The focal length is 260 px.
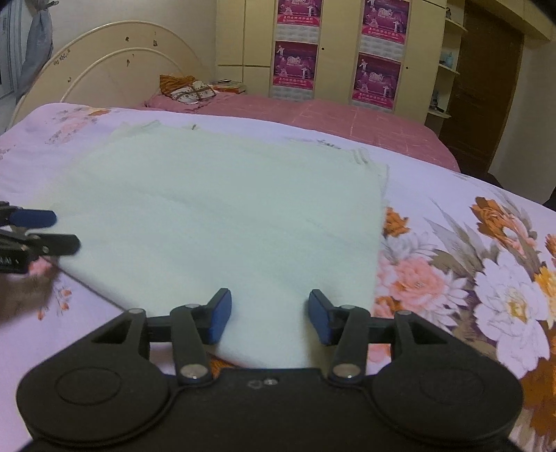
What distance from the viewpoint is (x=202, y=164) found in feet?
0.865

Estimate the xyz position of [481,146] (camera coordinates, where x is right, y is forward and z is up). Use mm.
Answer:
(2461, 2155, 1086)

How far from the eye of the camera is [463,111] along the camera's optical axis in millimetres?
2014

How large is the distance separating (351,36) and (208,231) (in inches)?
88.20

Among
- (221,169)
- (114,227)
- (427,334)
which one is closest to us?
(427,334)

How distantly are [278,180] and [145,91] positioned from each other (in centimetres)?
158.4

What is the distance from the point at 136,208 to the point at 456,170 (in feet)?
4.107

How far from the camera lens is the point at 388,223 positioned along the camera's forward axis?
22.4 centimetres

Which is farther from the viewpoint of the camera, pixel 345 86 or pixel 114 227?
pixel 345 86

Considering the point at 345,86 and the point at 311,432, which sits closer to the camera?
the point at 311,432

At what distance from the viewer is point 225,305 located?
0.390ft

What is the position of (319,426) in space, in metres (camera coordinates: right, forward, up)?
(0.009, 0.042, -0.039)

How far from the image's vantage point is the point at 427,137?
1223 millimetres

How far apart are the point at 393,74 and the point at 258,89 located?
4.071ft

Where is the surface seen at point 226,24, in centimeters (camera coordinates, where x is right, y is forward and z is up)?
(-43.7, 169.0, 192.5)

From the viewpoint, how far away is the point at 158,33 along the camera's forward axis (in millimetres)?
1134

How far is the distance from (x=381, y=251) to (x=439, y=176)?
0.680ft

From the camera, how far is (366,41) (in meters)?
1.536

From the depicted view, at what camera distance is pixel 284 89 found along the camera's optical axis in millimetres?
2064

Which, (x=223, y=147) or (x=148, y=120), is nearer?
(x=223, y=147)

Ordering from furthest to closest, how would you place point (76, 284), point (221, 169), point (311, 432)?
point (221, 169) > point (76, 284) > point (311, 432)

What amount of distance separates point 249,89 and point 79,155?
2.279 m

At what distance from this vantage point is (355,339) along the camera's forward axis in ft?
0.236
